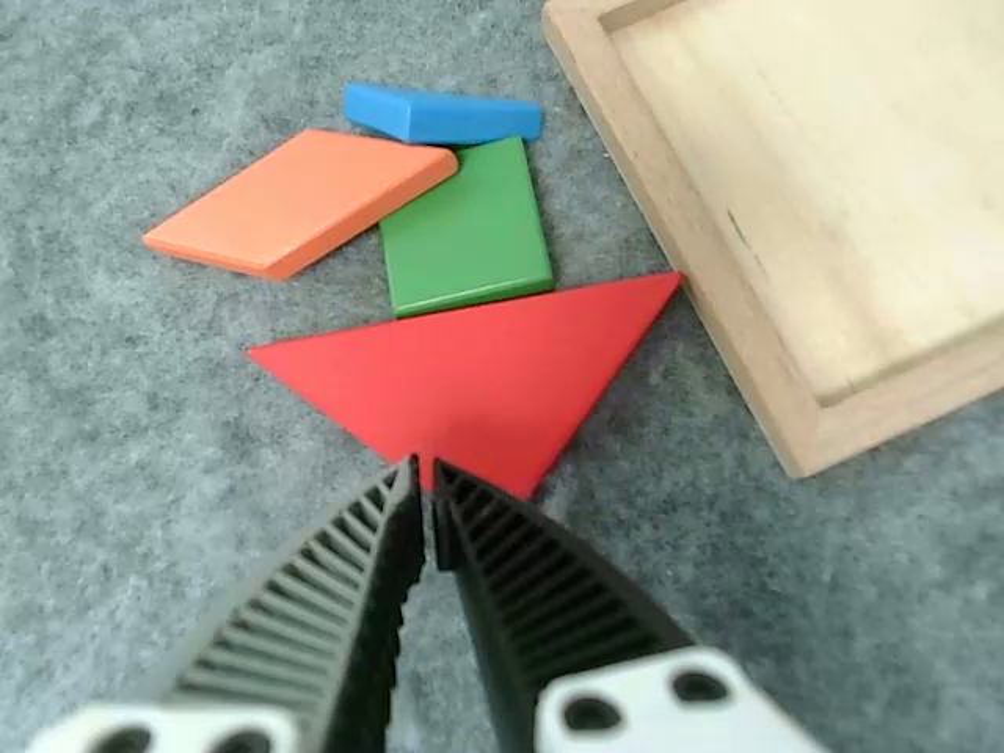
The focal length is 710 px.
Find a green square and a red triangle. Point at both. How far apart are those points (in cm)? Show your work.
Green square: at (465, 247), depth ≈ 16.0 cm
Red triangle: at (482, 388), depth ≈ 14.8 cm
Offset in the image plane ≈ 3.2 cm
Depth offset = 16.0 − 14.8 = 1.2 cm
Straight-line distance = √(offset in the image plane² + depth offset²) = √(3.2² + 1.2²) = 3.4 cm
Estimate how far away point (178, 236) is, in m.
0.167
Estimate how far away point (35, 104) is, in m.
0.188
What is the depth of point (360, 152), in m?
0.163
